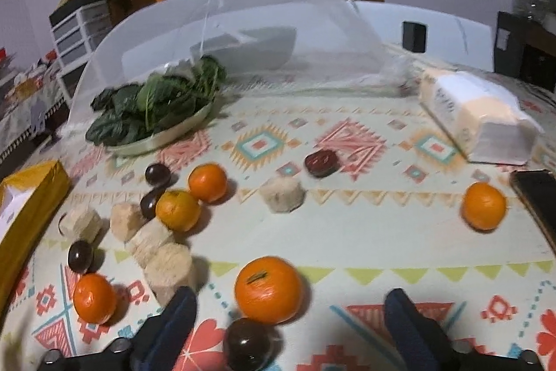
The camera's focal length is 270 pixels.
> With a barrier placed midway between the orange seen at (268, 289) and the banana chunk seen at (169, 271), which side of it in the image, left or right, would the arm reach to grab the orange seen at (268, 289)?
right
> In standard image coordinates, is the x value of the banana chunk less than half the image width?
yes
